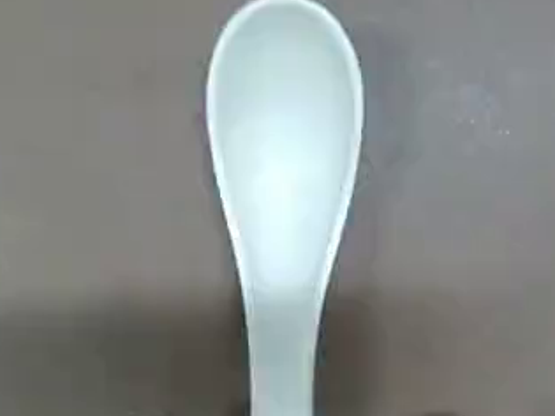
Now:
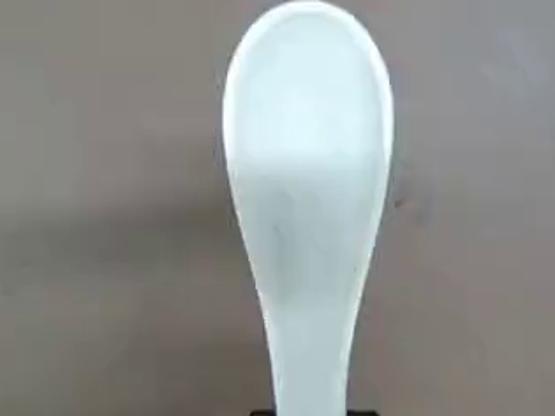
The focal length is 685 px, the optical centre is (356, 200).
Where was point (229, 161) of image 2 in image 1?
moved
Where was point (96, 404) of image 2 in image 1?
out of view
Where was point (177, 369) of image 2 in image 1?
out of view
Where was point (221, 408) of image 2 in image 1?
out of view
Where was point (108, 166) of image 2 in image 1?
out of view
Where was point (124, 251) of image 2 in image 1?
out of view
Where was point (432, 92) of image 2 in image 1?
out of view
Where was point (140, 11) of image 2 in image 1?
out of view
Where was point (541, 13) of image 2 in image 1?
out of view
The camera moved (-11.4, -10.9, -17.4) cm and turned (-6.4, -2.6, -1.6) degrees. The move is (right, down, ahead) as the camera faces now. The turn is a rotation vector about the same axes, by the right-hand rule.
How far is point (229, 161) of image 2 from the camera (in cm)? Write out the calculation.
In image 1: it moved, so can't triangulate
Depth ≈ 14.5 cm
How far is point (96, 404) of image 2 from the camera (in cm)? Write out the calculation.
In image 1: out of view, so can't triangulate
Depth ≈ 35.2 cm
